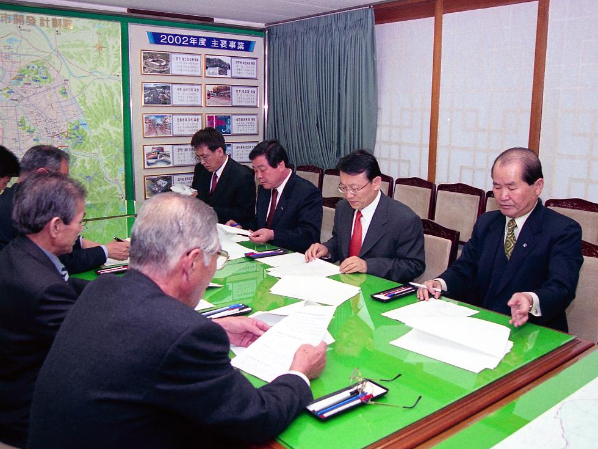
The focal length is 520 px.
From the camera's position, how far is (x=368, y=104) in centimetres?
532

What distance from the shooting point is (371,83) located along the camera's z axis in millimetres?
5247

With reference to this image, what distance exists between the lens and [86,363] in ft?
3.68

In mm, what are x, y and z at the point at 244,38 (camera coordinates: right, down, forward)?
(-641, -2213, 6212)

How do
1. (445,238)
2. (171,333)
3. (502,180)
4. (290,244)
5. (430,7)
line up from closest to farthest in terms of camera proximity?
1. (171,333)
2. (502,180)
3. (445,238)
4. (290,244)
5. (430,7)

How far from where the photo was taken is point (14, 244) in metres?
1.78

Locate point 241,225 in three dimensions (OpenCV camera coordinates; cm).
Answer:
(-48, 0, 443)

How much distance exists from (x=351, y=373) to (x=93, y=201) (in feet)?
15.0

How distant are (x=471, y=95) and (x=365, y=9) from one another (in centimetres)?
143

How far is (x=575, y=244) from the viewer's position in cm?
220

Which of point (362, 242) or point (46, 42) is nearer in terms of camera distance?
point (362, 242)

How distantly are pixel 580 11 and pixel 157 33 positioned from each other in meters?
3.99

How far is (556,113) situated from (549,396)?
10.3ft

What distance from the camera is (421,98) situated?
196 inches

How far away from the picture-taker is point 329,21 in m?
5.52

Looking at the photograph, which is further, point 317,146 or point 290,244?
point 317,146

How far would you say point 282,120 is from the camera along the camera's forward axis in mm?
6343

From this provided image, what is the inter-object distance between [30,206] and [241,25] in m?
4.91

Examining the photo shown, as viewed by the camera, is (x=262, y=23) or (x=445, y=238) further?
(x=262, y=23)

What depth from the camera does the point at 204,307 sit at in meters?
2.04

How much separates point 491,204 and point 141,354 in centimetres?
367

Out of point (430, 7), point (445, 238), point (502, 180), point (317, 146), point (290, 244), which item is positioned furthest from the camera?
point (317, 146)

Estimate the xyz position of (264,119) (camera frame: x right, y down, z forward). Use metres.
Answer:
(-0.44, -1.33, 6.62)
